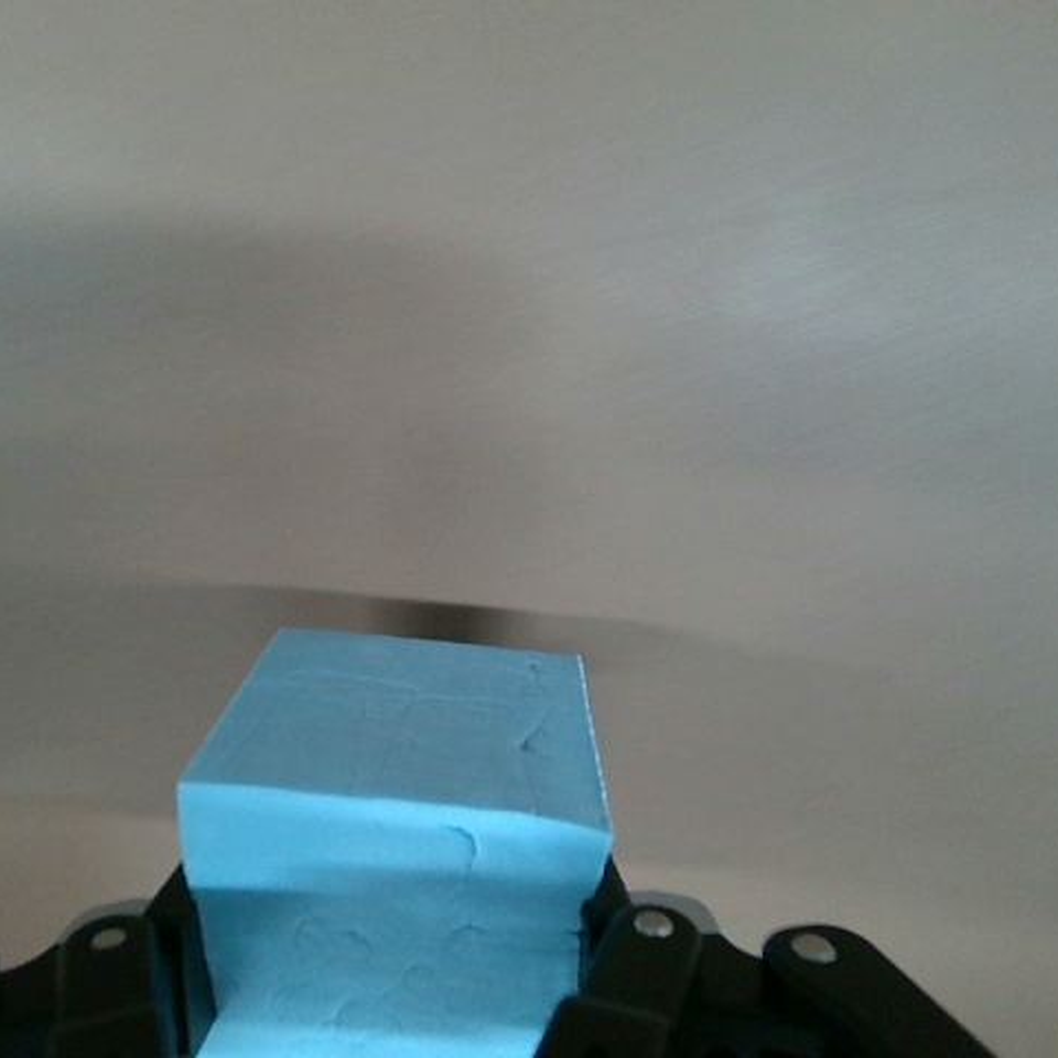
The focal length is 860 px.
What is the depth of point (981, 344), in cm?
18.5
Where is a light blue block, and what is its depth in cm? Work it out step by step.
Position in the image: (397, 825)
Opposite edges: (184, 844), (609, 844)
Span in the image = 609 - 184 = 425 px
Actual span ≈ 5.9 cm
Depth = focal length × actual span / span in the image = 860 × 5.9 / 425 = 11.9 cm
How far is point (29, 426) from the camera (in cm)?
19.0
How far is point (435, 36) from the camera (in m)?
0.168
